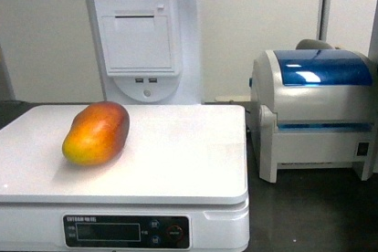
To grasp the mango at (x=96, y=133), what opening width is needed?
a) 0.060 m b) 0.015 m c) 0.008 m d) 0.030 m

a

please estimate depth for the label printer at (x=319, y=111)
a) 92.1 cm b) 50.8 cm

b

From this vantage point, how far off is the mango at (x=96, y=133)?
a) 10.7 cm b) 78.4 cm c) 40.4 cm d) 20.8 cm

c

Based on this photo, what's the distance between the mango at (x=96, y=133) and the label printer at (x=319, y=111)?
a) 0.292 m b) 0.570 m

a

